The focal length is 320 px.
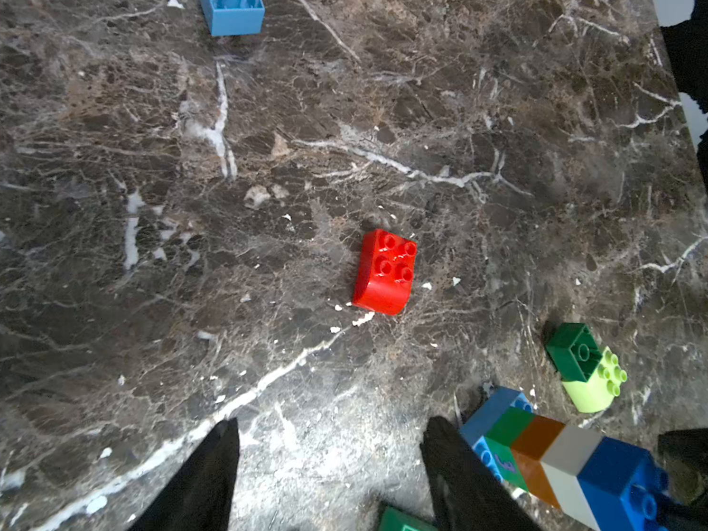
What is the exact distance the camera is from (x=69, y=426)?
142 millimetres

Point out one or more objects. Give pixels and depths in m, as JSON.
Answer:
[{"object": "blue top brick", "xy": [620, 472], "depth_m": 0.171}, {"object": "red brick", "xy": [385, 272], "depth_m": 0.206}]

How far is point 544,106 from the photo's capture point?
337 millimetres

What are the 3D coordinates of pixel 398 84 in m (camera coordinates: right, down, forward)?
(0.035, -0.137, 0.255)

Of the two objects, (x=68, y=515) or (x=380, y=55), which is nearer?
(x=68, y=515)

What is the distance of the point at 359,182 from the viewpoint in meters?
0.229

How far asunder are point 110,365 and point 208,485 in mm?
119

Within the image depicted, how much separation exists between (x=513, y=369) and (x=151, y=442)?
0.259 m

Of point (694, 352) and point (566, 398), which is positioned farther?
point (694, 352)

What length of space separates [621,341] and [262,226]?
14.51 inches

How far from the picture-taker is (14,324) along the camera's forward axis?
136mm

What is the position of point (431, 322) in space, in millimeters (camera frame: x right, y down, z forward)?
(56, 39, 244)

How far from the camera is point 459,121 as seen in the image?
28.1 centimetres

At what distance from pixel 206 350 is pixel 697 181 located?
0.634 metres

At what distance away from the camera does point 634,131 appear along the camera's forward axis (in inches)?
16.22

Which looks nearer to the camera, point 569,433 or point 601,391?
point 569,433

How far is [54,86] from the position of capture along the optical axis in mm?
151

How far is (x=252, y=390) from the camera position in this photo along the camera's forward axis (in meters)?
0.182
